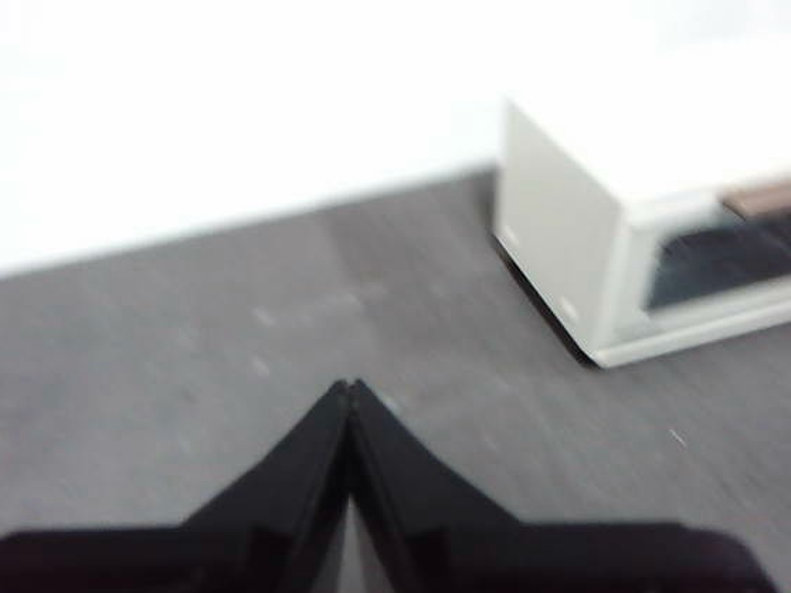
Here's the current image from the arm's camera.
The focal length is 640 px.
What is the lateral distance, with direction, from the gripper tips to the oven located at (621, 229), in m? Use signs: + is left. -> -0.207
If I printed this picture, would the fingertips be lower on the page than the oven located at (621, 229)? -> yes
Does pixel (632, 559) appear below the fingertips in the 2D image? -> yes
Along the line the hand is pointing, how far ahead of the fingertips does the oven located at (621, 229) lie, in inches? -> 14.4
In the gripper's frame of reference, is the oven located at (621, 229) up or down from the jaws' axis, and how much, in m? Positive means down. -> 0.070
